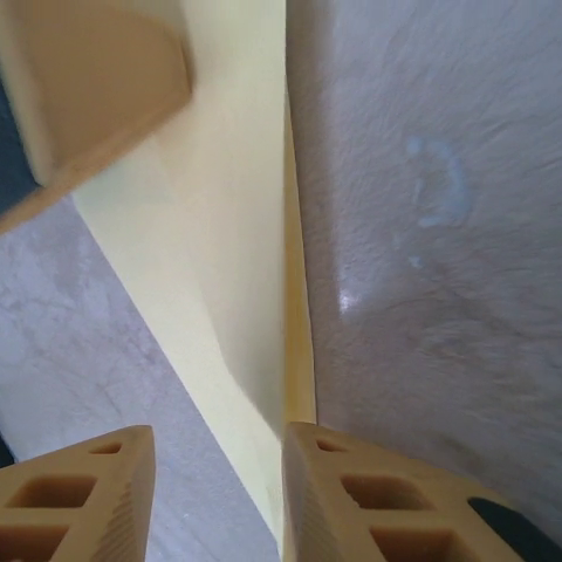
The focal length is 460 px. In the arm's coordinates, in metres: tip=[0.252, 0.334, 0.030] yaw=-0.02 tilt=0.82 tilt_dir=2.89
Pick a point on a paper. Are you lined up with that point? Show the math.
Paper: at (185, 216)
Spot straight below the gripper: (282, 407)
Gap right in the image ≈ -0.034 m
Gap up in the image ≈ 0.040 m
Image right, in the arm's axes = (cos(yaw), sin(yaw)) = (cos(-0.02), sin(-0.02)) = (1.000, -0.020)
Image up, in the arm's axes = (-sin(yaw), cos(yaw)) = (0.020, 1.000)
Move = gap right × image right + gap up × image up = -0.034 × (1.000, -0.020) + 0.040 × (0.020, 1.000) = (-0.033, 0.041) m
Goal = tip + move = (0.252, 0.334) + (-0.033, 0.041) = (0.219, 0.375) m
Length of the move = √((-0.033)² + 0.041²) = 0.053 m
Lined up (within 0.02 m)? 0.053 ≥ 0.02, so no
